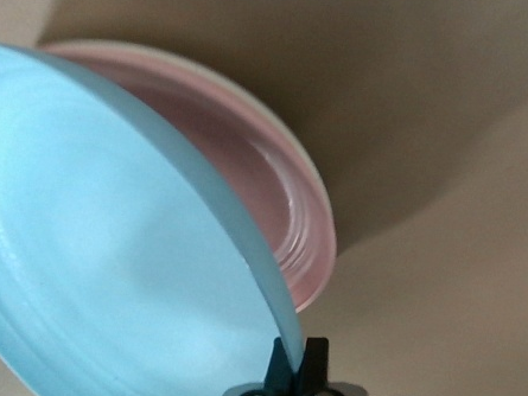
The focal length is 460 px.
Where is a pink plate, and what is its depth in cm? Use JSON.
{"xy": [252, 148], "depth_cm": 21.1}
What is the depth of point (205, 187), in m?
0.127
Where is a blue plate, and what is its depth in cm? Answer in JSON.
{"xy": [112, 268], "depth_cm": 18.5}
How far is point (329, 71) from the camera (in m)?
0.204
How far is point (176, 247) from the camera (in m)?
0.171
